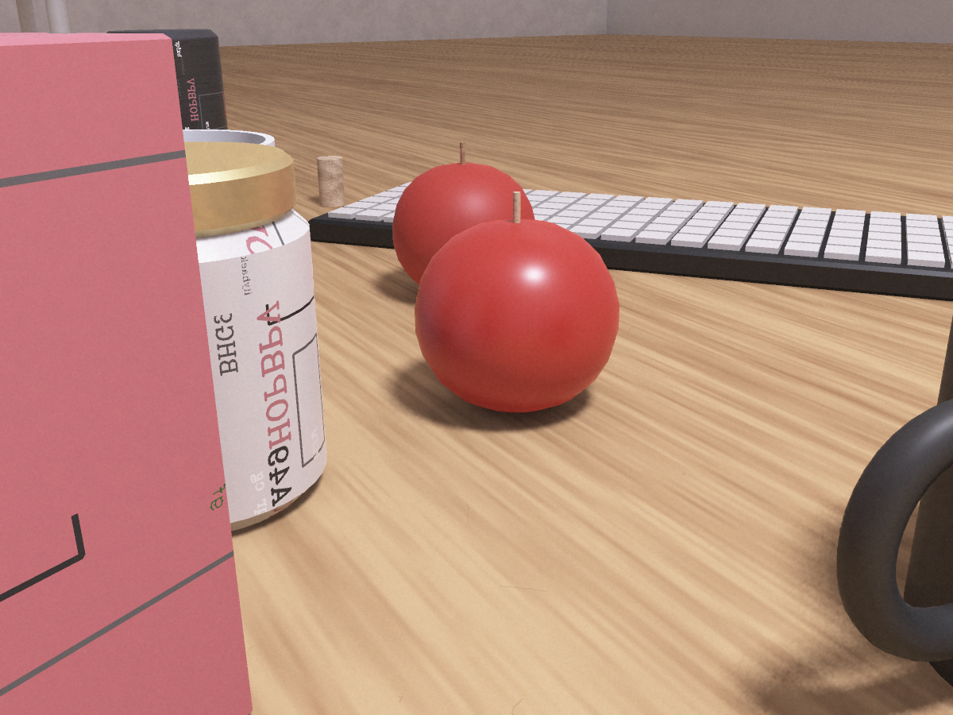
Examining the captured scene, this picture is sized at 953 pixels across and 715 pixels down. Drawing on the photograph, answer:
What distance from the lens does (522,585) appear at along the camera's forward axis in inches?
8.97

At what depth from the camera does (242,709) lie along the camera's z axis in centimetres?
18.5

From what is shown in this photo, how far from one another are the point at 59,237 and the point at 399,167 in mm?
712

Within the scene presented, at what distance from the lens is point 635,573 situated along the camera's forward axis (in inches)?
9.13

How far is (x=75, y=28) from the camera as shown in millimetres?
3382

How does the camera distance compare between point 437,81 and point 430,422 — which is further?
point 437,81

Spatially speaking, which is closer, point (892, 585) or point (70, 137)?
point (70, 137)

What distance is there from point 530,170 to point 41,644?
0.701m

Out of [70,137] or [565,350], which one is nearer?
[70,137]

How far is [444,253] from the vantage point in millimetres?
308

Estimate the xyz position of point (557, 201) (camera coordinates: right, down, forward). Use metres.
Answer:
(0.051, -0.099, 0.589)

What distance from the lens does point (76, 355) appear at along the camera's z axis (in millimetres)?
139

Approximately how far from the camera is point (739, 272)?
1.546 feet

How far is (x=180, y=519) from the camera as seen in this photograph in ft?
0.531

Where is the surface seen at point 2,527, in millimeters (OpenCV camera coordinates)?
(-68, 25, 134)

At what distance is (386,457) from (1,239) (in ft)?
0.583
